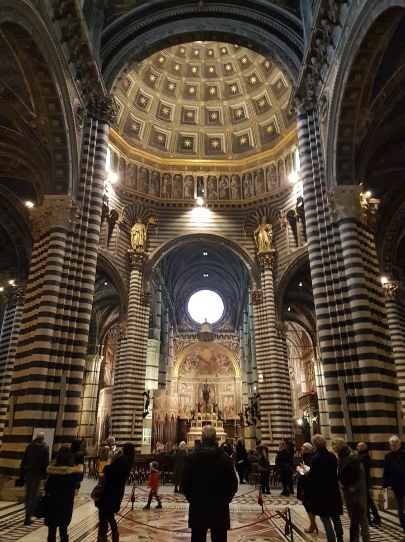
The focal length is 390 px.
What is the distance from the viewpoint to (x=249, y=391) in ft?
103

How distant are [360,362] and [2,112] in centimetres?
1500

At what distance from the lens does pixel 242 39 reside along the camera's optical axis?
58.6 ft

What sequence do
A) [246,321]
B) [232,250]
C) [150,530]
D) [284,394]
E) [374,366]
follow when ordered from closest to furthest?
[150,530] < [374,366] < [284,394] < [232,250] < [246,321]

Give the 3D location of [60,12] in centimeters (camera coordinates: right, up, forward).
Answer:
(-445, 809, 1232)

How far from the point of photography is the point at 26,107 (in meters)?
13.5

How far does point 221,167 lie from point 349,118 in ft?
53.8

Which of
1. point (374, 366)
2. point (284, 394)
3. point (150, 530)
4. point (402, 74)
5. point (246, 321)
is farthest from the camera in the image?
point (246, 321)

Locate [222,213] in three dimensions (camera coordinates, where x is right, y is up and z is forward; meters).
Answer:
(1.40, 4.08, 28.12)

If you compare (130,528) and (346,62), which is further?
(346,62)

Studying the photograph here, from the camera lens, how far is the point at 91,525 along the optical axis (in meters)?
7.66

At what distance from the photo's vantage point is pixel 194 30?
17.9 meters

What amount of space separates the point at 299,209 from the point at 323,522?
68.8 ft

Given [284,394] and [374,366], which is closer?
[374,366]

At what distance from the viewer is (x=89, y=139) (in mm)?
14742

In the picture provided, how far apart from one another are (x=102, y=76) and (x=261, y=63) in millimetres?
14563

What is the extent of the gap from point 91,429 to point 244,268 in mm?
18588

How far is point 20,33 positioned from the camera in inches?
438

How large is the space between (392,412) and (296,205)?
16394 mm

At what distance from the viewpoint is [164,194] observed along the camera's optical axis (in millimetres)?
28328

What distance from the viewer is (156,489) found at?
31.9 ft

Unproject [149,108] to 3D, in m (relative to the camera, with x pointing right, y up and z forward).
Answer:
(-3.73, 11.50, 27.88)

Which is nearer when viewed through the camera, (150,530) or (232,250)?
(150,530)
